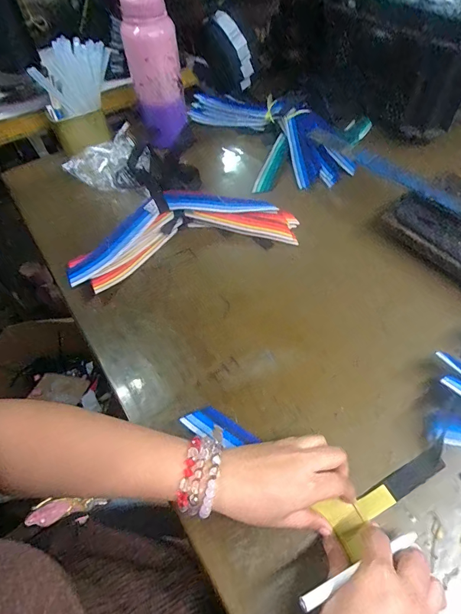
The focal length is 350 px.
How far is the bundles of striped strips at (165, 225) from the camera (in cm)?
55.5
